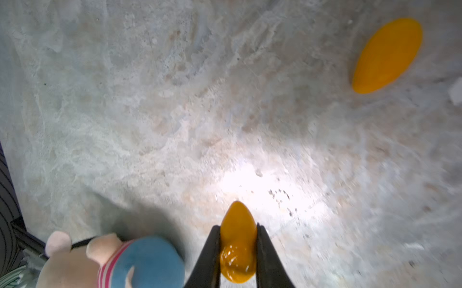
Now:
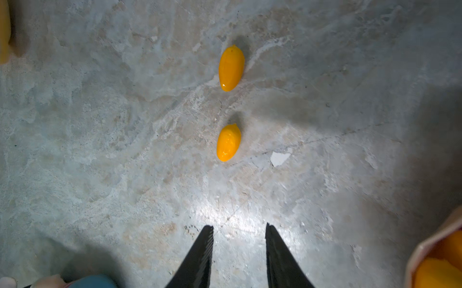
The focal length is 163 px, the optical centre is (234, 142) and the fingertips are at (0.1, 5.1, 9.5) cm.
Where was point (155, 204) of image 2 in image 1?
[228, 160]
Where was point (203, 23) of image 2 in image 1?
out of view
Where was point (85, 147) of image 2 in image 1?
[130, 82]
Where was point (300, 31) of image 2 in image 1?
out of view
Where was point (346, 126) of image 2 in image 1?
out of view
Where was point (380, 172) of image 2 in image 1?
out of view
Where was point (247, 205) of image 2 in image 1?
[380, 167]
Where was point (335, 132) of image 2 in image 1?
out of view
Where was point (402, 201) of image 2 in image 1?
out of view
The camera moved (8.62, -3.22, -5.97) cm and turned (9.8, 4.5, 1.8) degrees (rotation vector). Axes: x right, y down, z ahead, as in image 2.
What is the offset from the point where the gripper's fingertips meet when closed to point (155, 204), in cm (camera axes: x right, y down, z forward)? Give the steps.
In image 1: (228, 160)
Lens distortion: small
Without the rotation = (228, 160) rotated by (-9.8, -4.5, -1.8) degrees = (216, 190)
Shift in x = 216 − 155 = 61 px
Pixels from centre = 216 − 234 = -18 px
Depth = (focal length × move right − pixels from centre × move ahead) ÷ shift = (163 × 8.62 − (-18) × (-5.97)) ÷ 61 = (1405.06 − 107.46) ÷ 61 = 1297.6 ÷ 61 = 21.3 cm
Right of the camera ≈ -10.4 cm
Down from the camera ≈ 7.6 cm
Offset = (right, down, depth) − fingertips = (-10.4, 7.6, 21.3) − (0.1, 5.1, 9.5) = (-10.5, 2.5, 11.8) cm
Between the fingers? no
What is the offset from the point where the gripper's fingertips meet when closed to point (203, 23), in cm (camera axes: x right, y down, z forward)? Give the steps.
In image 1: out of view, so can't triangulate
Depth by eye ≈ 17.3 cm
Right of the camera ≈ -3.4 cm
Down from the camera ≈ -11.8 cm
Offset = (right, down, depth) − fingertips = (-3.4, -11.8, 17.3) − (0.1, 5.1, 9.5) = (-3.5, -16.9, 7.8) cm
Between the fingers? no
